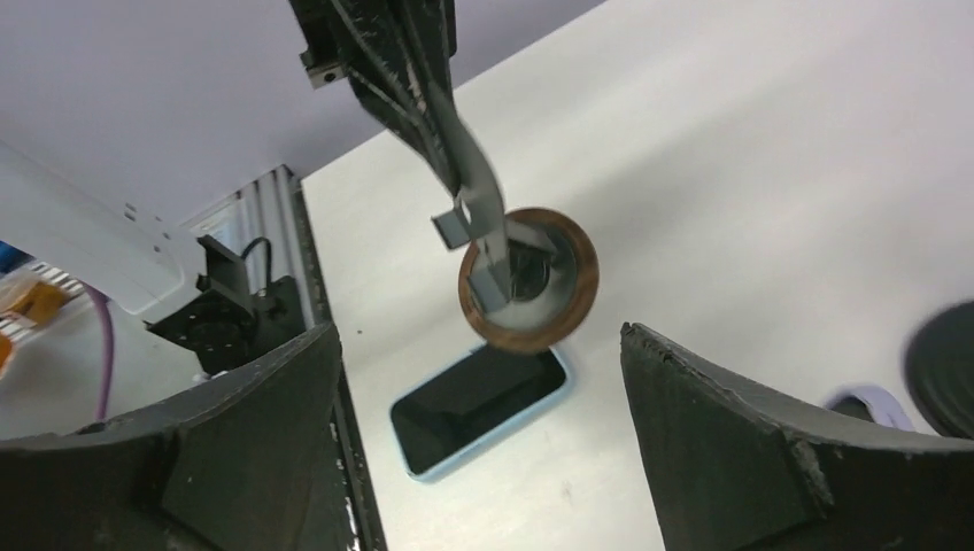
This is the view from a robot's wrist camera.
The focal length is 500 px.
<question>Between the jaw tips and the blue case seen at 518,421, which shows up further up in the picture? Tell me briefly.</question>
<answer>The jaw tips are further up in the picture.</answer>
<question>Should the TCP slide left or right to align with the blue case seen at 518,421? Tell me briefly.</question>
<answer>Right, I think.</answer>
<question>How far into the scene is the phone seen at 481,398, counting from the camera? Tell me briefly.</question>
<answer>Roughly 39.8 cm from the viewpoint.</answer>
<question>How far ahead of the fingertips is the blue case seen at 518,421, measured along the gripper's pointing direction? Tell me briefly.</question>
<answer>Still 7.3 cm.</answer>
